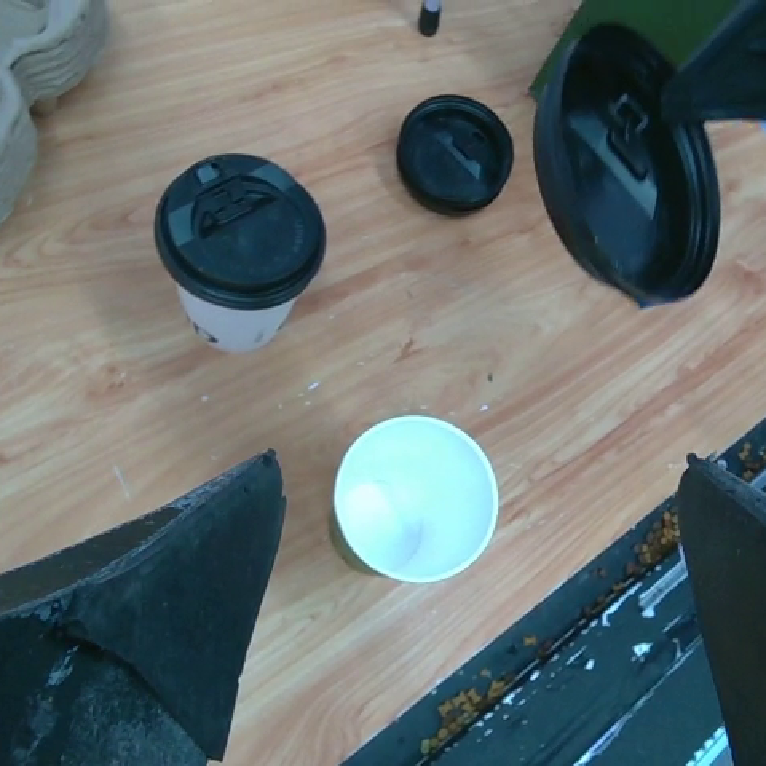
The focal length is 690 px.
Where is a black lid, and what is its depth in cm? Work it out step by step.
Position in the image: (236, 216)
Endpoints: (155, 232), (324, 232)
Size in pixels = 324 - 155 = 169 px
True size ≈ 8.6 cm
Distance from the camera = focal length · true size / size in pixels = 690 · 8.6 / 169 = 35.1 cm
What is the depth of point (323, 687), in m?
0.417
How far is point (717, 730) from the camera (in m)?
0.495
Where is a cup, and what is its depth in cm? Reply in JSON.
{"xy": [415, 490], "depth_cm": 46.0}
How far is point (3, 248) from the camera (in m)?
0.433
